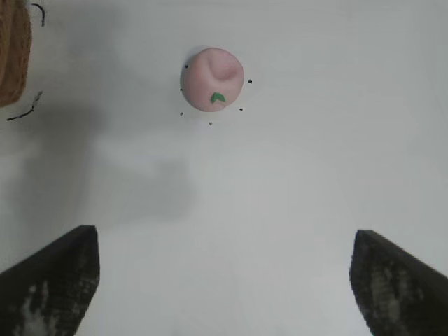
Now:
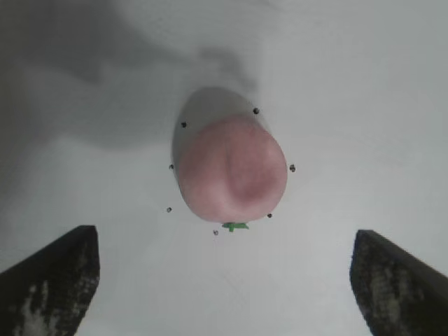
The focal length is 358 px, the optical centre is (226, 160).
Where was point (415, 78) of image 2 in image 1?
[313, 28]
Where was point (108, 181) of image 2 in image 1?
[148, 103]
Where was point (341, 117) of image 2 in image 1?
[277, 53]
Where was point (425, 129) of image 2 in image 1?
[325, 53]
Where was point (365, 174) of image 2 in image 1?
[297, 81]
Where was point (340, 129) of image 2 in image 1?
[278, 59]
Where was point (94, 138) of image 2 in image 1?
[139, 81]
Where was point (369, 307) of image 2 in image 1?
on the gripper
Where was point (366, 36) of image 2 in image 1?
[282, 13]
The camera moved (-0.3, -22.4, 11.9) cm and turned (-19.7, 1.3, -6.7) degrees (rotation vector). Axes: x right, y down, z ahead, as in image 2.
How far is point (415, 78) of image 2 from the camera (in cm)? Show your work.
In image 1: (313, 28)
Lens distortion: small
With the camera's turn undone = (313, 28) rotated by (19.7, -1.3, 6.7) degrees = (348, -123)
Disparity in y = -123 − 78 = -201 px
Pixels from centre = -123 − 160 = -283 px
Depth = (focal length × move down − pixels from centre × move ahead) ÷ disparity = (358 × (-22.4) − (-283) × 11.9) ÷ (-201) = (-8019.2 − (-3367.7)) ÷ (-201) = -4651.5 ÷ (-201) = 23.1 cm
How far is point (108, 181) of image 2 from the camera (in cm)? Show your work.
In image 1: (148, 103)
Lens distortion: small
With the camera's turn undone = (148, 103) rotated by (19.7, -1.3, 6.7) degrees = (145, -48)
Disparity in y = -48 − 181 = -229 px
Pixels from centre = -48 − 160 = -208 px
Depth = (focal length × move down − pixels from centre × move ahead) ÷ disparity = (358 × (-22.4) − (-208) × 11.9) ÷ (-229) = (-8019.2 − (-2475.2)) ÷ (-229) = -5544 ÷ (-229) = 24.2 cm
